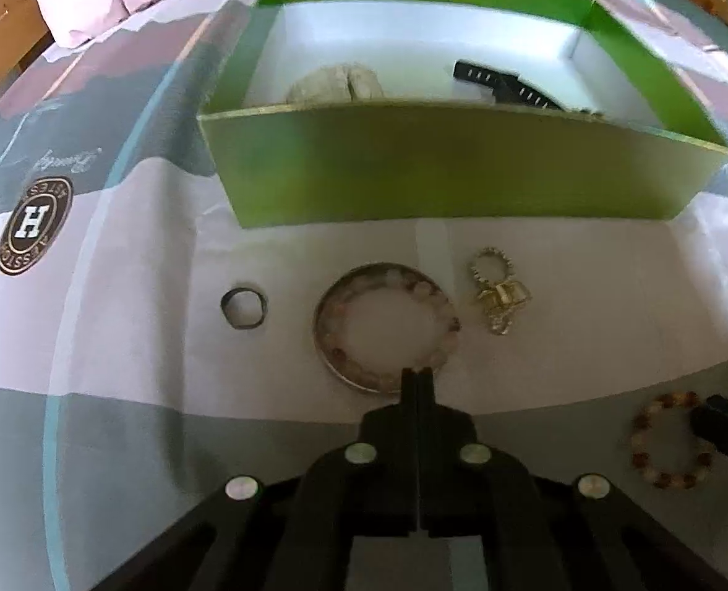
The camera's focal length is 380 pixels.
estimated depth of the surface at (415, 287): 0.170 m.
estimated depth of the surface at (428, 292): 0.169 m.
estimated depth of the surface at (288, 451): 0.139 m.
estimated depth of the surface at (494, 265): 0.176 m.
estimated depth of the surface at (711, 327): 0.157 m.
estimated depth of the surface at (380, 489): 0.073 m.
